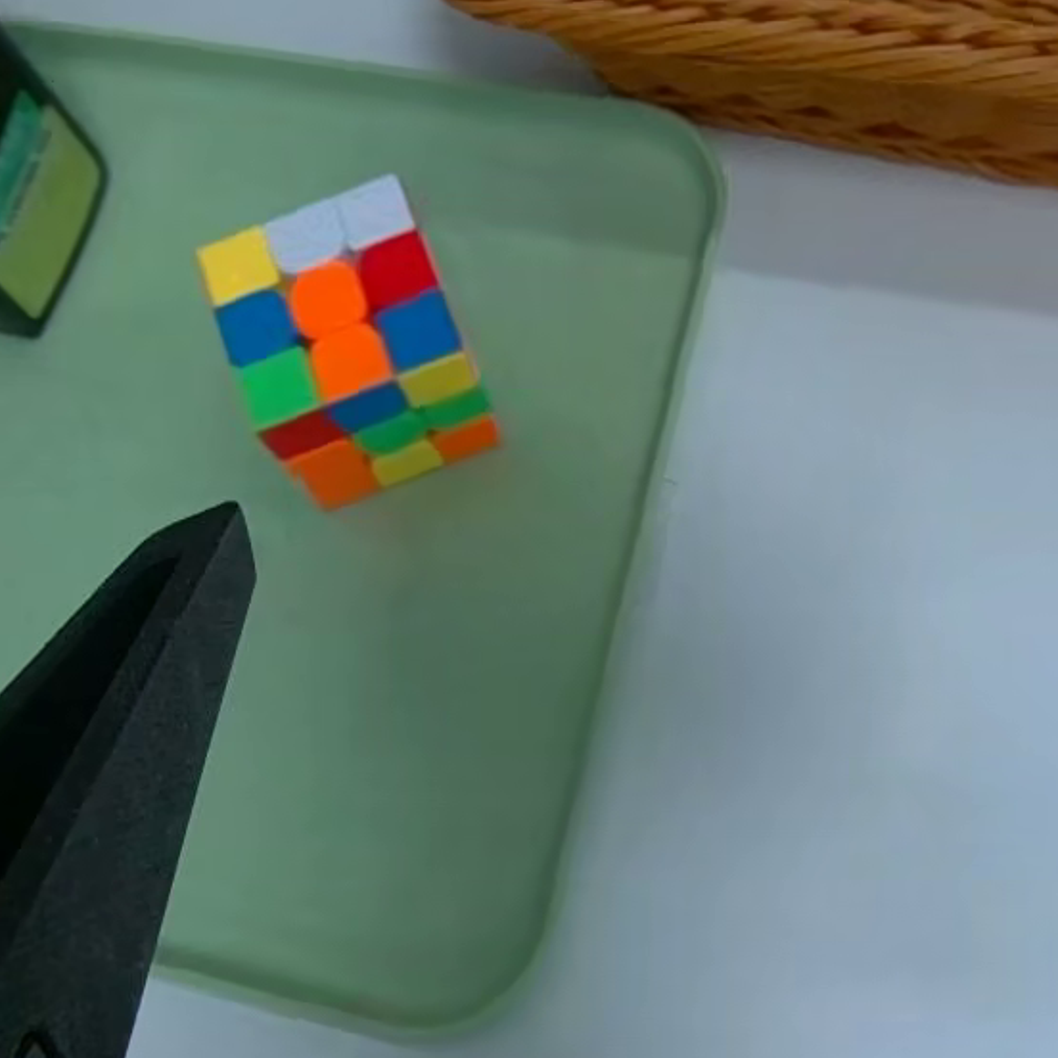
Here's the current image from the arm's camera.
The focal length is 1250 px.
The breadth of the multicoloured cube @ (x=361, y=384) is about 5.4 cm.
Looking through the camera, the multicoloured cube @ (x=361, y=384) is about 29.8 cm away.
